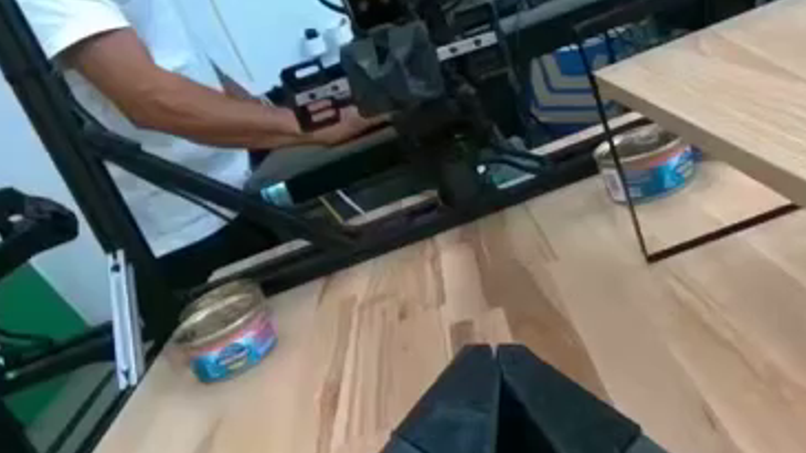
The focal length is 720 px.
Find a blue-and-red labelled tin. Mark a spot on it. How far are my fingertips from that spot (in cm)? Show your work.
Where the fingertips would meet: at (501, 371), depth ≈ 10.9 cm
Blue-and-red labelled tin: at (226, 336), depth ≈ 62.8 cm
Forward = object depth - fingertip depth = 62.8 - 10.9 = 51.9 cm
Right of the fingertips ≈ -19.2 cm
Down from the fingertips ≈ 5.8 cm
Total distance = √(forward² + right² + down²) = √(51.9² + (-19.2)² + 5.8²) = 55.6 cm
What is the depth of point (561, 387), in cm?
8.7
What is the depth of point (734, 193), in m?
0.59
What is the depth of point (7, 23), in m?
0.69
